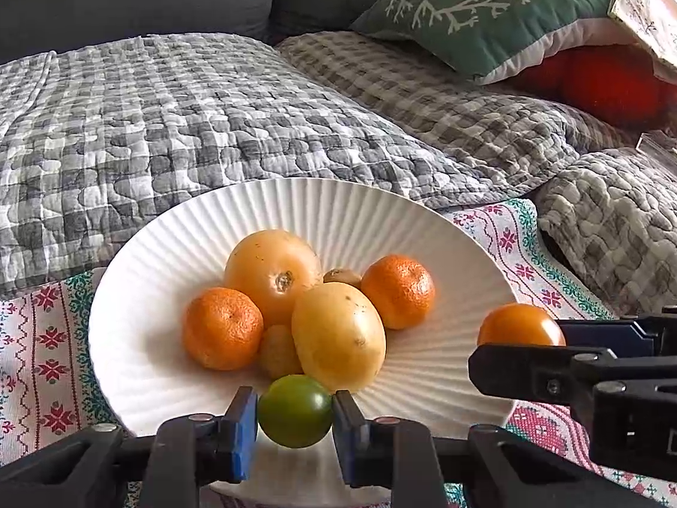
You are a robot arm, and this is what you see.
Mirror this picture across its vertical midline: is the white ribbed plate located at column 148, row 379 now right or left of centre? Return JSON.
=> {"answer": "right"}
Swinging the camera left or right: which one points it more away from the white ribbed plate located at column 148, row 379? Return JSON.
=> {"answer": "right"}
